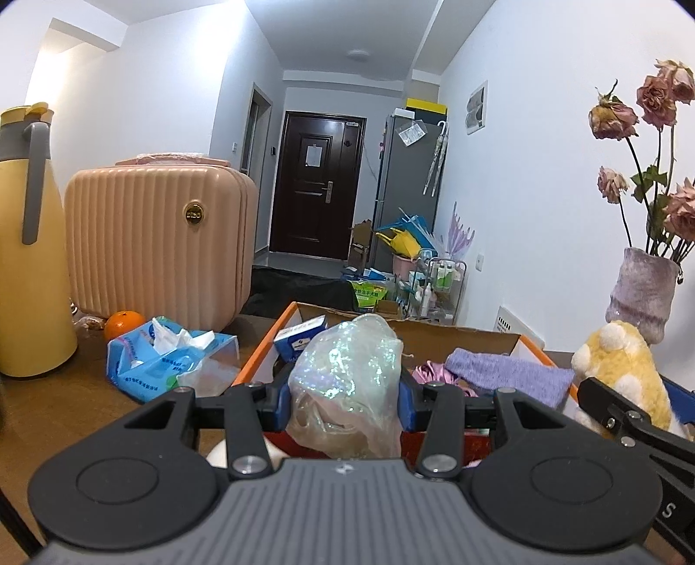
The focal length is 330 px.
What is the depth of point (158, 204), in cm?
35.1
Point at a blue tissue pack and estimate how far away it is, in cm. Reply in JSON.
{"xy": [170, 356], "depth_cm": 27.8}
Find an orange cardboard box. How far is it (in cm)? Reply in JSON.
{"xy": [260, 354], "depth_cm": 27.7}
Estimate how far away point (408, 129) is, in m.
2.649
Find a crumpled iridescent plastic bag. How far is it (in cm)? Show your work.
Position in the image: (347, 373)
Edge pixels: (289, 385), (398, 387)
Size in pixels = √((398 − 289)² + (387 − 385)²) = 109 px
True size ≈ 4.2 cm
Depth = focal length × true size / size in pixels = 330 × 4.2 / 109 = 12.7 cm
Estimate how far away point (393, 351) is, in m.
0.129
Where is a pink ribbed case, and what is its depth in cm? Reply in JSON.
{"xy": [157, 234], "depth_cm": 36.2}
